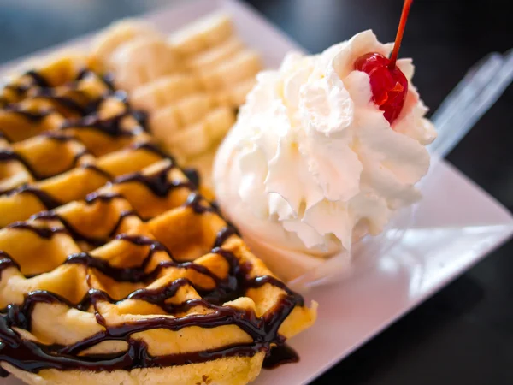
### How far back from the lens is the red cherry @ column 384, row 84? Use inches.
9.7in

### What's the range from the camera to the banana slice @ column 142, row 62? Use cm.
32.2cm

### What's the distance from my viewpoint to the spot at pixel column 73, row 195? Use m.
0.281m

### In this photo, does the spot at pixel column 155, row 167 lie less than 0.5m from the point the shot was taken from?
yes

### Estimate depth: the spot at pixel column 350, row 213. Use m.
0.264m

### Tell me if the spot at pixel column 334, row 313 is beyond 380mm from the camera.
no

